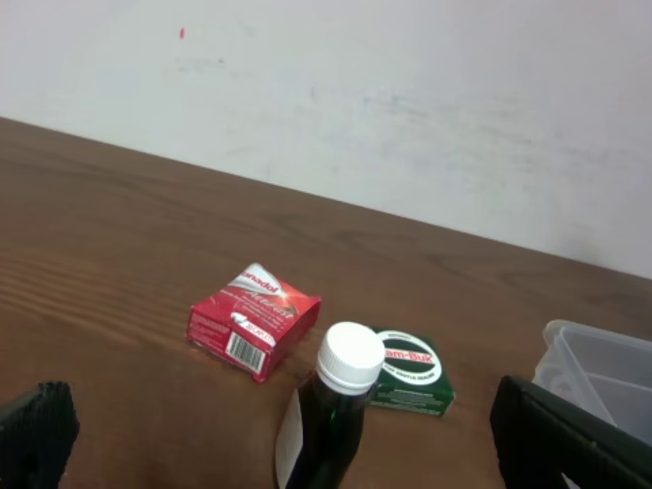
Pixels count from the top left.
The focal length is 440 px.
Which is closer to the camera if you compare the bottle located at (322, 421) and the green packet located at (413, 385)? The bottle.
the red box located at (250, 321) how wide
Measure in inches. 2.8 inches.
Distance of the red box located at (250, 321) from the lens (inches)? 12.5 inches.
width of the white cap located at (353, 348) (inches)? 1.1 inches.
